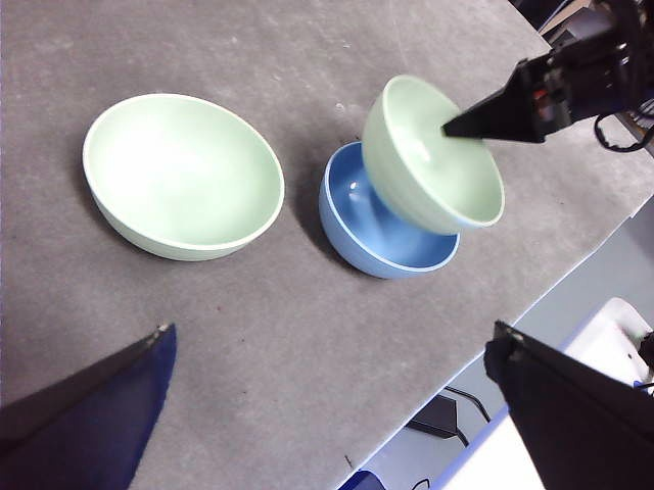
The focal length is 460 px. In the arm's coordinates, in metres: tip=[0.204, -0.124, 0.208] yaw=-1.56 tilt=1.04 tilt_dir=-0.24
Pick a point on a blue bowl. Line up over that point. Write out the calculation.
Blue bowl: pixel (378, 242)
Going straight down, the gripper lands at: (206, 472)
Gap right in the picture: about 0.127 m
Gap up in the picture: about 0.207 m
Picture right, in the arm's axes = (cos(yaw), sin(yaw)) = (cos(-1.56), sin(-1.56)) = (0.011, -1.000)
Picture up, in the arm's axes = (-sin(yaw), cos(yaw)) = (1.000, 0.011)
Move = gap right * picture right + gap up * picture up = 0.127 * (0.011, -1.000) + 0.207 * (1.000, 0.011) = (0.208, -0.125) m
New position = tip + move = (0.204, -0.124) + (0.208, -0.125) = (0.412, -0.249) m
Distance to move = sqrt(0.208^2 + (-0.125)^2) = 0.243 m
Lined up already (within 0.02 m)? 0.243 >= 0.02, so no
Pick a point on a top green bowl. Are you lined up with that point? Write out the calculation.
Top green bowl: pixel (439, 181)
Going straight down, the gripper lands at: (206, 472)
Gap right in the picture: about 0.167 m
Gap up in the picture: about 0.252 m
Picture right, in the arm's axes = (cos(yaw), sin(yaw)) = (cos(-1.56), sin(-1.56)) = (0.011, -1.000)
Picture up, in the arm's axes = (-sin(yaw), cos(yaw)) = (1.000, 0.011)
Move = gap right * picture right + gap up * picture up = 0.167 * (0.011, -1.000) + 0.252 * (1.000, 0.011) = (0.254, -0.164) m
New position = tip + move = (0.204, -0.124) + (0.254, -0.164) = (0.458, -0.288) m
Distance to move = sqrt(0.254^2 + (-0.164)^2) = 0.302 m
Lined up (within 0.02 m)? 0.302 >= 0.02, so no
